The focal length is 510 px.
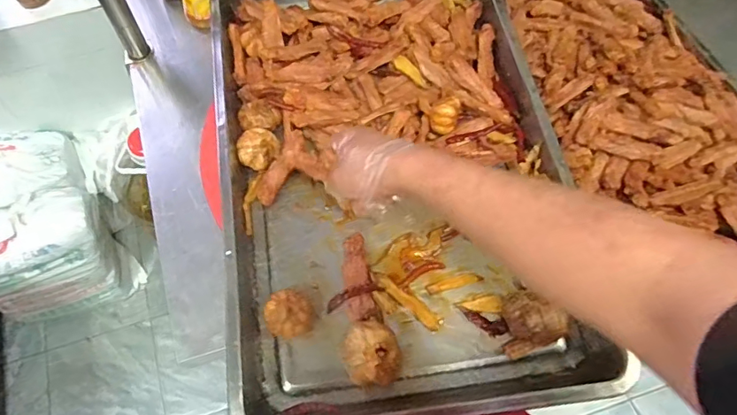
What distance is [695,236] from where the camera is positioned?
332 mm

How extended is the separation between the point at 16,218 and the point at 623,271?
1.253m

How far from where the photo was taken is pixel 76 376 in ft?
4.512

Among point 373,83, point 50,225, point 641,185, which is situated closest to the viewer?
point 373,83

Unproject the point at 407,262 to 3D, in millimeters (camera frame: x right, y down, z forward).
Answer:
(42, 61, 596)

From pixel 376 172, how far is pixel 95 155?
3.627 ft

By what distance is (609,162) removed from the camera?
29.27 inches

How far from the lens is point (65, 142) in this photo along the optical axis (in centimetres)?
126.5

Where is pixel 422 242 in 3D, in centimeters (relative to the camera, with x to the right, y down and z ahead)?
(6.0, 3.9, 60.3)

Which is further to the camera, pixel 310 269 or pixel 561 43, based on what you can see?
pixel 561 43

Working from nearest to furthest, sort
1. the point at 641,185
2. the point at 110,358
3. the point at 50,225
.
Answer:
1. the point at 641,185
2. the point at 50,225
3. the point at 110,358

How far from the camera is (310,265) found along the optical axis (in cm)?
58.9

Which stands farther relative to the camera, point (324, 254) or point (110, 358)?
point (110, 358)

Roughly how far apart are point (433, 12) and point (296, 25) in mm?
189

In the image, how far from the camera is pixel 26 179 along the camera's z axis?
3.846 ft

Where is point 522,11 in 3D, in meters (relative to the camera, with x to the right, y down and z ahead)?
(0.254, -0.331, 0.856)

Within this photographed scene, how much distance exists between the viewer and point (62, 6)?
3.384ft

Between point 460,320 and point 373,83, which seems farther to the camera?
point 373,83

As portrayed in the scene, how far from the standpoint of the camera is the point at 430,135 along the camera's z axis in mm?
636

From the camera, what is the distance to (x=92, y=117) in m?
1.307

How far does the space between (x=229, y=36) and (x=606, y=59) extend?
22.44 inches

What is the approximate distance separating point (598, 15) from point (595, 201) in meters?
0.627

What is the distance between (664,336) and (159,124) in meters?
0.741
